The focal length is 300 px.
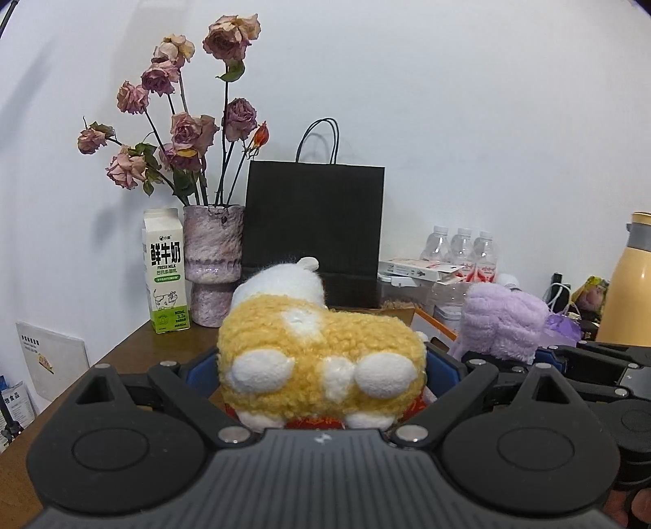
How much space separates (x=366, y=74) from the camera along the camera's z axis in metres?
0.583

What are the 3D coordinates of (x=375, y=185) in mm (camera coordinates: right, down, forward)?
(92, -152, 523)

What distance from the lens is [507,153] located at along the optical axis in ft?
2.047

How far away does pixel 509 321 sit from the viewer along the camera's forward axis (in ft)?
0.467

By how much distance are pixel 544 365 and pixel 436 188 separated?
62.7 centimetres

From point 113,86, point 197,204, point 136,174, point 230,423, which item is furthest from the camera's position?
point 113,86

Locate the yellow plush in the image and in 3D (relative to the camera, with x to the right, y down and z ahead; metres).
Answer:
[321, 366], at (-0.001, 0.033, 0.102)

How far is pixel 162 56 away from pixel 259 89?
267mm

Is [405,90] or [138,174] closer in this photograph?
[138,174]

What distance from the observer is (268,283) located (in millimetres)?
166

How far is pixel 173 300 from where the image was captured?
523mm

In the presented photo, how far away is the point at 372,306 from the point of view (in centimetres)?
56.9

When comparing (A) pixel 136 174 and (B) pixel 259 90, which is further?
(B) pixel 259 90

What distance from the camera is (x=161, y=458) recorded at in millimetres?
46

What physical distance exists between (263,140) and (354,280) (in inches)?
11.58

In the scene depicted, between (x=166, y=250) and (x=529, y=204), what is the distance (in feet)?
2.798

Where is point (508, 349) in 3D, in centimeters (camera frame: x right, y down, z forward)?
(10.3, 4.3, 14.2)

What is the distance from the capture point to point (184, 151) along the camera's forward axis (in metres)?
0.414
